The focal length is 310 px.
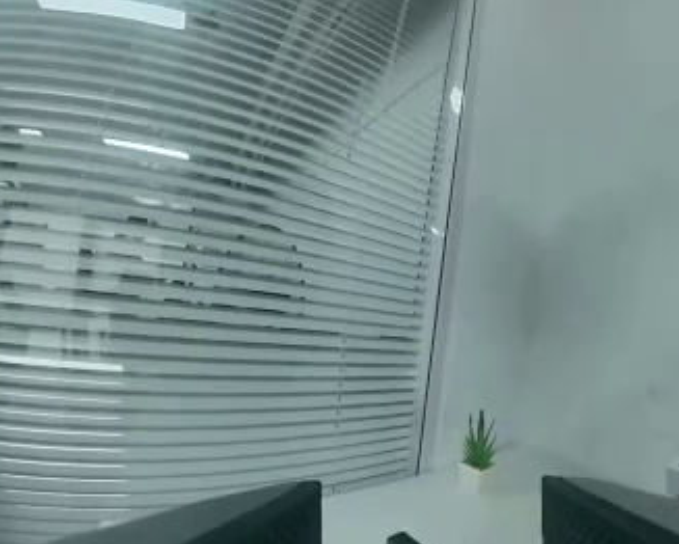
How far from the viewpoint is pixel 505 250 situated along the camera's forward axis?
23.94 inches

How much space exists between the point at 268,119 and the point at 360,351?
380 mm

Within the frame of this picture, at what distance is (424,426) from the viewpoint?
19.91 inches

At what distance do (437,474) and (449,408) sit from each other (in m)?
0.130

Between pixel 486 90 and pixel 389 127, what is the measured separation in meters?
0.272

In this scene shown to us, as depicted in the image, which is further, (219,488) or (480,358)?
(480,358)

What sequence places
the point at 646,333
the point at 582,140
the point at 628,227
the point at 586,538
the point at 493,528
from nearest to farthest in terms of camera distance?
the point at 586,538 → the point at 493,528 → the point at 646,333 → the point at 628,227 → the point at 582,140

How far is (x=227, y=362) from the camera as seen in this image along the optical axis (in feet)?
1.400

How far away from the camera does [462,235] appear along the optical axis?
0.558m

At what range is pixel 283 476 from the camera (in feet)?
1.411

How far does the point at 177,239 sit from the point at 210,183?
84 millimetres

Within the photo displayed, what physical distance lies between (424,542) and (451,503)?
4.35 inches

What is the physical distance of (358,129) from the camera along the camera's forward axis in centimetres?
52.3

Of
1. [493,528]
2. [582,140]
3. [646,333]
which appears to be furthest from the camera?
[582,140]

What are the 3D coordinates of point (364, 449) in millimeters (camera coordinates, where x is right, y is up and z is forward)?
(28, -300, 486)

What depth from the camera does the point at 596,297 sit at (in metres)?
0.495

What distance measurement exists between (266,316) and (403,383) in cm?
26.2

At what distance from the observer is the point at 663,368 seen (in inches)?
13.42

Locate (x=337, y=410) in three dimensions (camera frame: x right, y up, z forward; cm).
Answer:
(-1.1, -21.7, 47.7)

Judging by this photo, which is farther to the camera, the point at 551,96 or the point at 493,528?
the point at 551,96

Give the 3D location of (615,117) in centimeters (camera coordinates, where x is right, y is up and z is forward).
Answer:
(58.3, 39.3, 51.0)

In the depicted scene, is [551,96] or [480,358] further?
[551,96]

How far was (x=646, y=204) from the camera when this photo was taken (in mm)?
426
